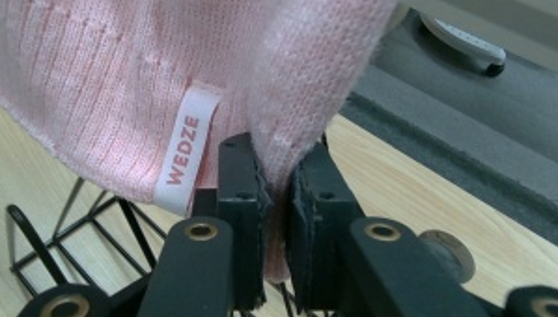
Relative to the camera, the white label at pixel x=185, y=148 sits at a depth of 125 millimeters.
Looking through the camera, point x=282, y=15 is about 87 millimeters away.
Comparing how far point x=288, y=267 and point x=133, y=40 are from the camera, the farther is point x=133, y=40.
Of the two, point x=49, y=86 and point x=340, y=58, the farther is point x=49, y=86.
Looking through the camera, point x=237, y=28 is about 105 millimeters away.
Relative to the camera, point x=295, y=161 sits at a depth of 94 millimeters.
